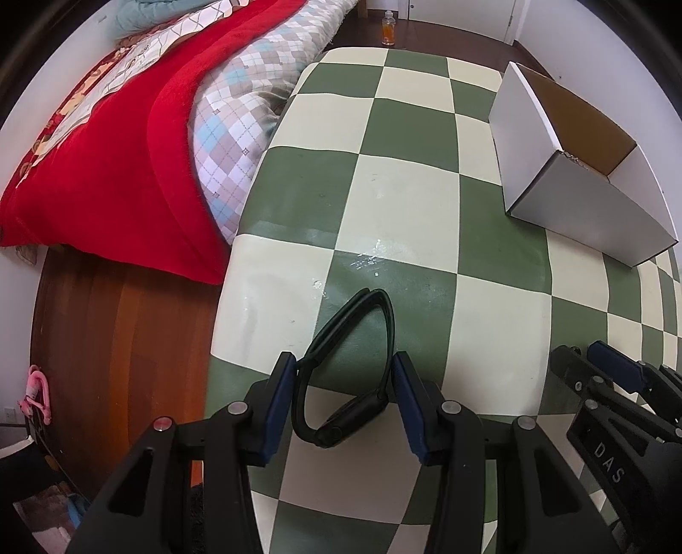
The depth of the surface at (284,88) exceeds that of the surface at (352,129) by 0.06 metres.
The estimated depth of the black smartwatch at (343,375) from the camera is 0.13 metres.
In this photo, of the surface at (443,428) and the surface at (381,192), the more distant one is the surface at (381,192).
